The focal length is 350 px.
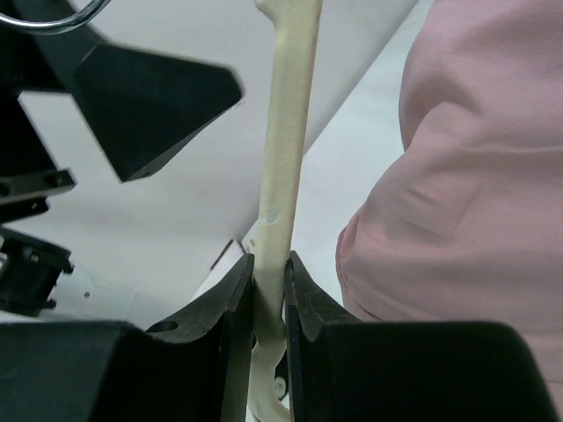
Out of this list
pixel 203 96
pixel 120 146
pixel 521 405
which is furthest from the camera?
pixel 120 146

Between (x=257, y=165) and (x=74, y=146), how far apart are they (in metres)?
0.35

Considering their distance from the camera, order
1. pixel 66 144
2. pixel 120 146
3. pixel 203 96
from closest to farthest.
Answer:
pixel 203 96, pixel 120 146, pixel 66 144

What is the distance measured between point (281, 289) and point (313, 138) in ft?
2.28

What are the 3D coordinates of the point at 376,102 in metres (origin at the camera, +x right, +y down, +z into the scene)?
(0.181, -0.214, 0.668)

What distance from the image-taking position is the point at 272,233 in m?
0.11

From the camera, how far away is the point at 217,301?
90mm

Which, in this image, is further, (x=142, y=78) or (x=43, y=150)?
(x=43, y=150)

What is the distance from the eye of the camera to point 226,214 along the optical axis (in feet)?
2.62

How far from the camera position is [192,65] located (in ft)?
0.43

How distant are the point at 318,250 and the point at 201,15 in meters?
0.46

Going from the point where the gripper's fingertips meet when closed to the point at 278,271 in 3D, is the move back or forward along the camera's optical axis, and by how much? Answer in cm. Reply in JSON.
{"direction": "back", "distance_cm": 3.1}

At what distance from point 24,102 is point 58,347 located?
69.2cm

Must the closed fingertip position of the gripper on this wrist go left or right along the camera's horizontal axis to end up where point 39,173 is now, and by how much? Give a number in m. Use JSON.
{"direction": "left", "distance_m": 0.103}

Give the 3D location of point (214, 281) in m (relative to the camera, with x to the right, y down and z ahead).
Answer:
(-0.163, 0.161, 0.820)

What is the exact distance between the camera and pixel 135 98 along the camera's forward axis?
14.5 centimetres

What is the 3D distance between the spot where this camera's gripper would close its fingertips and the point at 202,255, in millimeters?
706

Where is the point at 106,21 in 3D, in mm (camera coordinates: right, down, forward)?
(-287, -311, 557)

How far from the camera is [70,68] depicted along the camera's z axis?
0.15m

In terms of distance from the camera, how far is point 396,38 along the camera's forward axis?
27.99 inches

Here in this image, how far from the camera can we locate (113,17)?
1.832ft

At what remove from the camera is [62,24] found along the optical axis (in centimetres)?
14.7

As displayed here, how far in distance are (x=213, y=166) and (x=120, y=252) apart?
0.28m

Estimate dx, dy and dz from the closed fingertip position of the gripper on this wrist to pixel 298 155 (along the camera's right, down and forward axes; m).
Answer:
(0.010, -0.037, -0.044)

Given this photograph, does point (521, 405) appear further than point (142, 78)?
No

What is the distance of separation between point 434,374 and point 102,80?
16.5 centimetres

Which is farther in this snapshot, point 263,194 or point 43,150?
point 43,150
